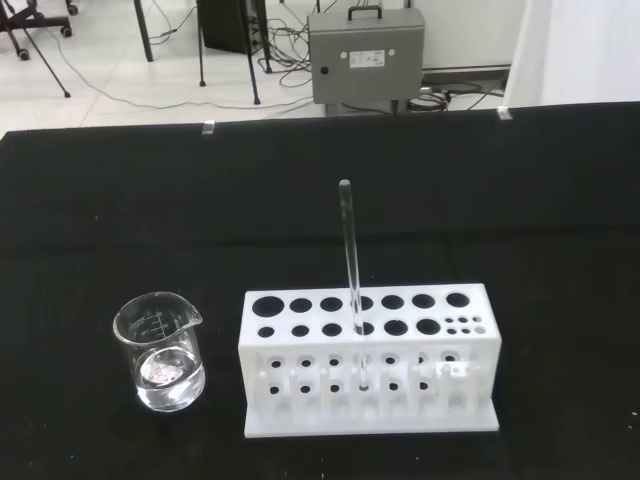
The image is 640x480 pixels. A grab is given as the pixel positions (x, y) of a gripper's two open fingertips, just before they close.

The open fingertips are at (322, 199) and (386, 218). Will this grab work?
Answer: Yes

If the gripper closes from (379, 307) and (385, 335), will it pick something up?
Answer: No

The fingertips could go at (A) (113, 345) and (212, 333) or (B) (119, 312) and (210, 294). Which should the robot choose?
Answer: A

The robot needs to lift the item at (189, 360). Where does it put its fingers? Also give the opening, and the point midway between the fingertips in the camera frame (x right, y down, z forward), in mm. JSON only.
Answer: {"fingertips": [[112, 355], [209, 322]], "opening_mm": 90, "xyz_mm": [-148, 90, 567]}

